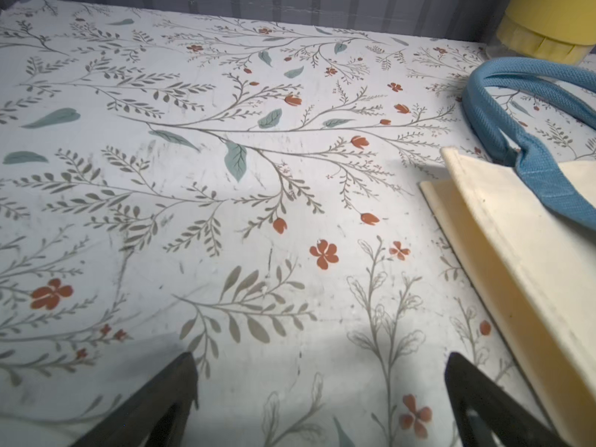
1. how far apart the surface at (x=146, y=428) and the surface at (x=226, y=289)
0.059 metres
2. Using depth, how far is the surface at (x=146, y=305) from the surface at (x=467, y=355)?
0.153 metres
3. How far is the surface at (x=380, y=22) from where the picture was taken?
0.379 metres
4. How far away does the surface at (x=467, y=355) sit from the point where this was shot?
0.114 metres
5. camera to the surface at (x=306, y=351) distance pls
0.113 metres
